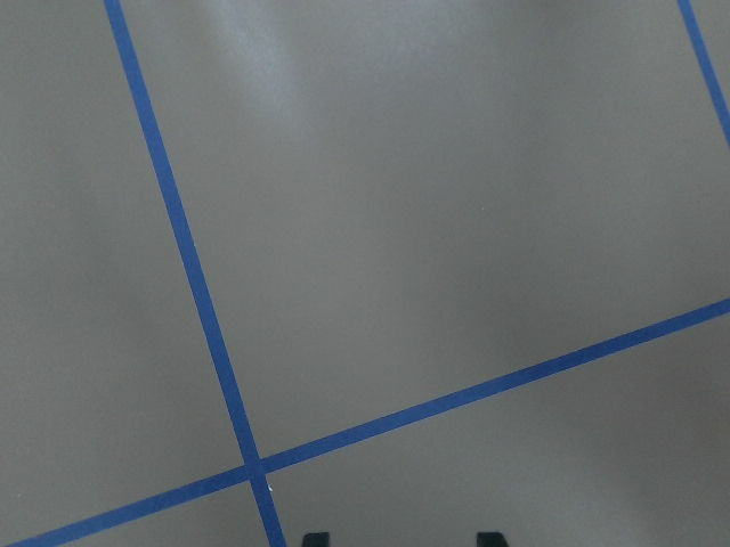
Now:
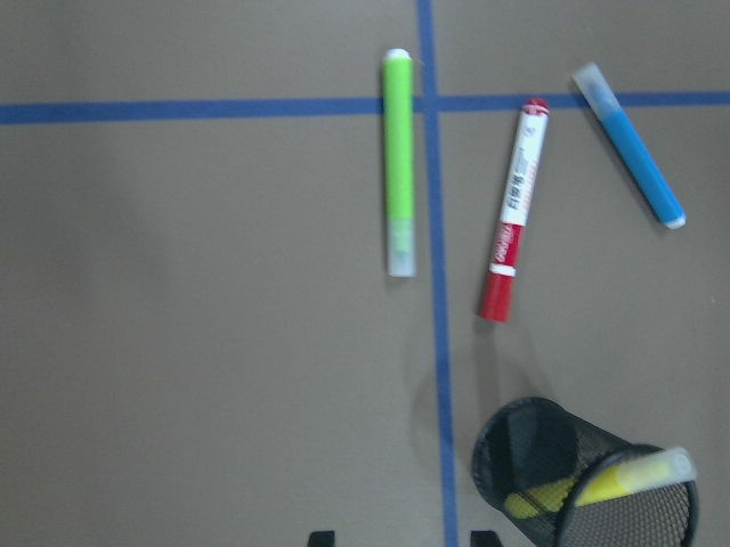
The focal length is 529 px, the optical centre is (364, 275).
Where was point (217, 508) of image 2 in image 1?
out of view
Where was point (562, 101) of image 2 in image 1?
out of view
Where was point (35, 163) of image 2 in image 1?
[528, 412]
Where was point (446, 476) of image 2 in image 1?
out of view
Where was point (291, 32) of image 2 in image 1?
[674, 263]
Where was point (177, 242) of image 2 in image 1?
[630, 447]
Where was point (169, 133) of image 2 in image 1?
[608, 365]
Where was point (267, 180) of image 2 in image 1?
[683, 381]
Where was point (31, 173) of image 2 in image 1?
[526, 421]
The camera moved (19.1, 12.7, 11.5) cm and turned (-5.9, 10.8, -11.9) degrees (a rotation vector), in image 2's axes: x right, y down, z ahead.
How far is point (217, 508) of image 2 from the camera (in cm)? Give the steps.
Same point in image 1: out of view, so can't triangulate
Depth by eye ~ 30.7 cm
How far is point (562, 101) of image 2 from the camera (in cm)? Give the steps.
Same point in image 1: out of view, so can't triangulate
Depth by eye ~ 35.3 cm
